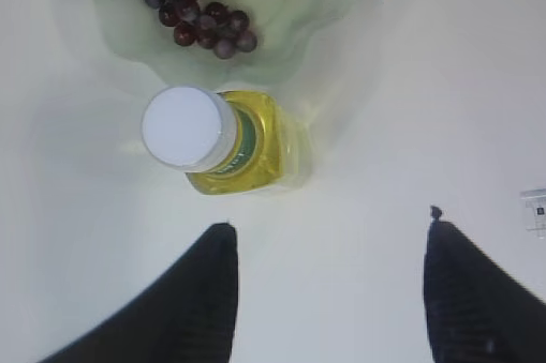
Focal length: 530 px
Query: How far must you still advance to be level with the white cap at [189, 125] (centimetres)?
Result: 12.3
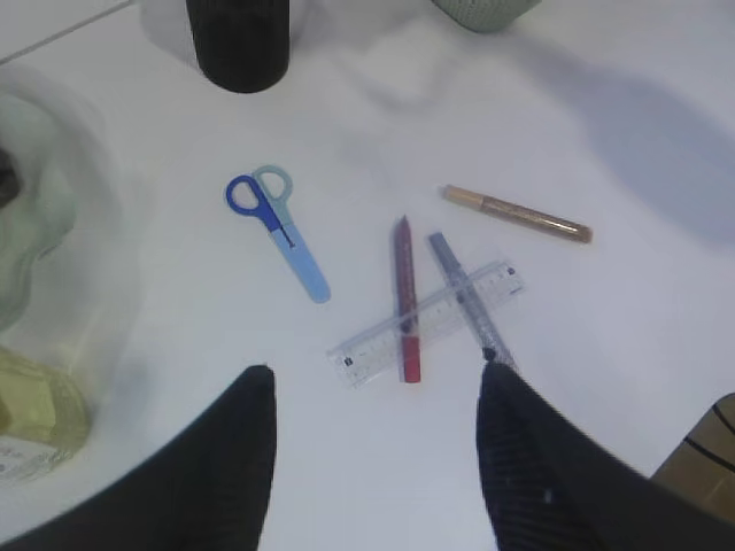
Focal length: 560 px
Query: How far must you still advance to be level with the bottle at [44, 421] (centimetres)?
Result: 15.4
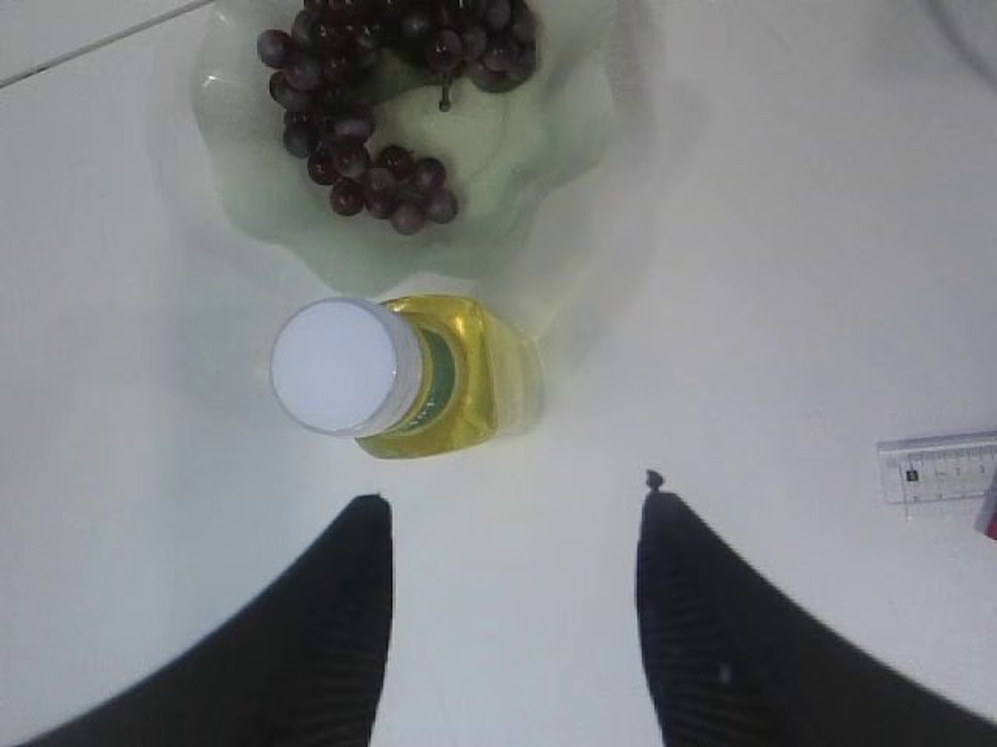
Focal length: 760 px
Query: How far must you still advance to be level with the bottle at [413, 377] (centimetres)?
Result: 10.7
